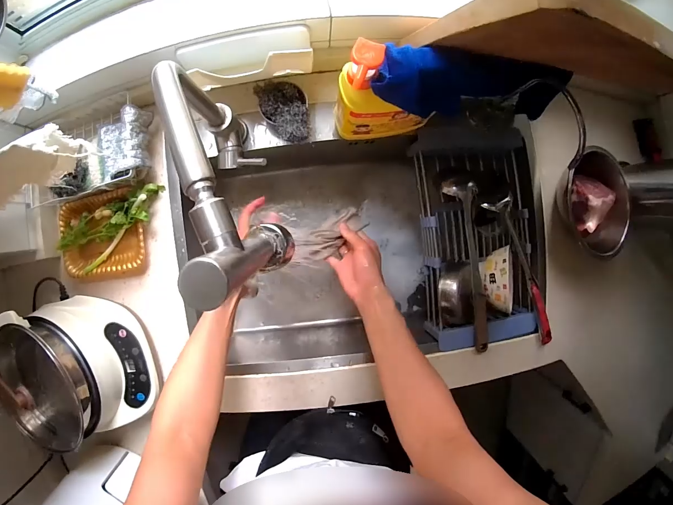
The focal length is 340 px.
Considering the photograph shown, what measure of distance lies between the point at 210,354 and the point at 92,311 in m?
0.282

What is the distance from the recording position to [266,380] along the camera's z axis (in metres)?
0.558

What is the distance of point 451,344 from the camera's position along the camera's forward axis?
1.888ft

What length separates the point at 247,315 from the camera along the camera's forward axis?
0.760 metres

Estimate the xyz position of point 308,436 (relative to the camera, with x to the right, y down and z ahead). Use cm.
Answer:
(-3.8, 28.5, 47.4)

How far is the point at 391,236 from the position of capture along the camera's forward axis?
2.500 ft

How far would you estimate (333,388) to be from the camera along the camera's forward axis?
549 mm

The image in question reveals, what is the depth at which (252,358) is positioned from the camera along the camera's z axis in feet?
2.399

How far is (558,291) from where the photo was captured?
0.583 metres

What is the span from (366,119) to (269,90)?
0.525 ft

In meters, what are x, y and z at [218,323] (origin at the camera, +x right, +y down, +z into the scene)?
(-0.154, 0.093, 0.423)

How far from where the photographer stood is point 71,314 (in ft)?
1.510

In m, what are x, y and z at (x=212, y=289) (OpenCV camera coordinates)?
(-0.060, 0.018, 0.158)

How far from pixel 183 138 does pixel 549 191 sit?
63.2cm

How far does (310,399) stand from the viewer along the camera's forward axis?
54.4cm
